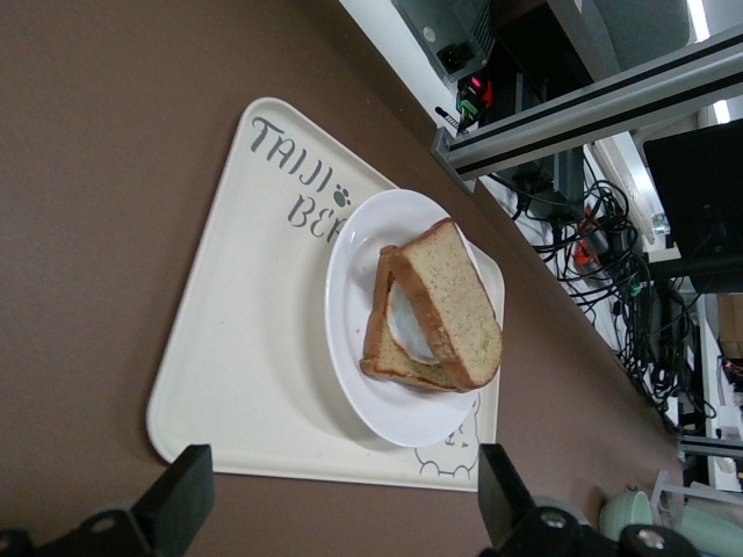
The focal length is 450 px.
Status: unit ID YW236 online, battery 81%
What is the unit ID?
The unit ID is YW236.

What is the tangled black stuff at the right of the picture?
A bundle of cables

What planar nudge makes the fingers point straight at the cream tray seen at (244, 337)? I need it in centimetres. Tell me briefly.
Slide 7.9 cm left and 1.3 cm up.

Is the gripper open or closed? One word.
Open

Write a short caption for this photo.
A robot gripper hovers near a sandwich on a white plate, set on a cream tray.

